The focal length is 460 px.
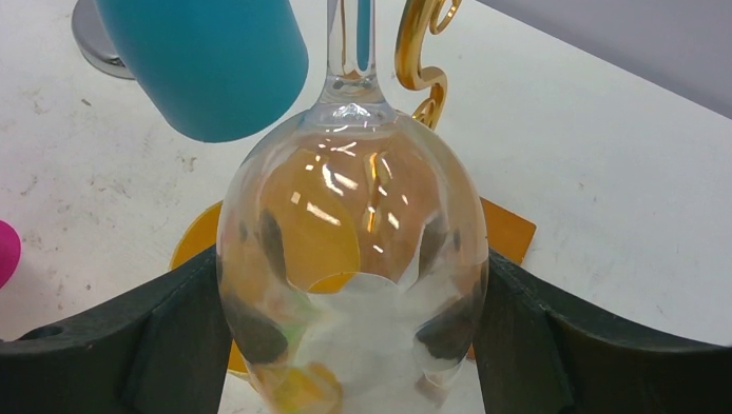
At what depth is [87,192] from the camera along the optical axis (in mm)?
384

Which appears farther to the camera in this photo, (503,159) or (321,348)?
(503,159)

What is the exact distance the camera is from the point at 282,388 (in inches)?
3.95

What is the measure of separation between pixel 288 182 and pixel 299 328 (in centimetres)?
2.9

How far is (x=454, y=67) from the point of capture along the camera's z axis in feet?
1.55

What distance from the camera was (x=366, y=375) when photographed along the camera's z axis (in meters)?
0.10

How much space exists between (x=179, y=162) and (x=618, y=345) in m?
0.40

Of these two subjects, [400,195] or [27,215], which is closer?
[400,195]

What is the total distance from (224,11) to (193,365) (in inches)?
5.04

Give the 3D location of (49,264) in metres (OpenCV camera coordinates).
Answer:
(-0.249, 0.045, 0.354)

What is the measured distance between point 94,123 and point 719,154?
59.9cm

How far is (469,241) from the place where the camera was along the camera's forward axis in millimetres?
96

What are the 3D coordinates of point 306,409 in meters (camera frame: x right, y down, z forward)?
(-0.013, 0.045, 0.102)

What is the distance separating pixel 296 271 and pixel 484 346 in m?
0.06

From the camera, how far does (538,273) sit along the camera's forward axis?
37.8 cm

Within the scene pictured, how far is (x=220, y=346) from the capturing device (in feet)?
0.41

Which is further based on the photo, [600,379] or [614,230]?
[614,230]

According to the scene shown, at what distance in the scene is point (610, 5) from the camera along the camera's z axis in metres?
0.46

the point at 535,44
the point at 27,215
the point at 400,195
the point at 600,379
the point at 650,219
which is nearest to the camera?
the point at 600,379

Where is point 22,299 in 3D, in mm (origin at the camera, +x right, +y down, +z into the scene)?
(-259, 70, 341)

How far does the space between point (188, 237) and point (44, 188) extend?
0.27 meters

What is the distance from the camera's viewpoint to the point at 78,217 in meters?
0.37

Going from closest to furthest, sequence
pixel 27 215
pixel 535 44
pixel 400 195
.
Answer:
1. pixel 400 195
2. pixel 27 215
3. pixel 535 44
